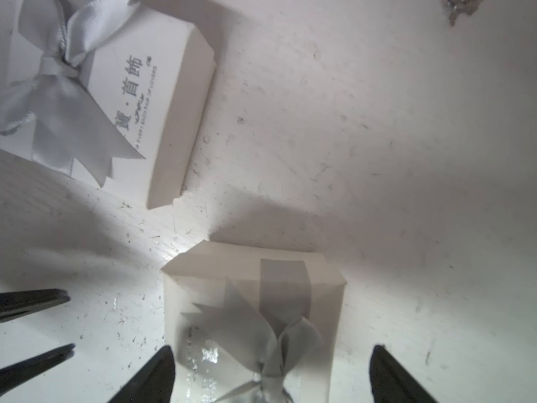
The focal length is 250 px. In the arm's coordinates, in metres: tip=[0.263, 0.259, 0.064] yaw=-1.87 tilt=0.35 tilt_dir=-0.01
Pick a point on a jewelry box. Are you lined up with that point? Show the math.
Jewelry box: at (254, 282)
Spot straight below the gripper: (274, 358)
Offset right in the image ≈ -0.008 m
Offset up in the image ≈ 0.026 m
Image right, in the arm's axes = (cos(yaw), sin(yaw)) = (cos(-1.87), sin(-1.87)) = (-0.295, -0.956)
Image up, in the arm's axes = (-sin(yaw), cos(yaw)) = (0.956, -0.295)
Move = offset right × image right + offset up × image up = -0.008 × (-0.295, -0.956) + 0.026 × (0.956, -0.295) = (0.027, 0.000) m
Goal = tip + move = (0.263, 0.259) + (0.027, 0.000) = (0.290, 0.259) m
Distance to move = √(0.027² + 0.000²) = 0.027 m
Lined up (within 0.02 m)? 0.027 ≥ 0.02, so no
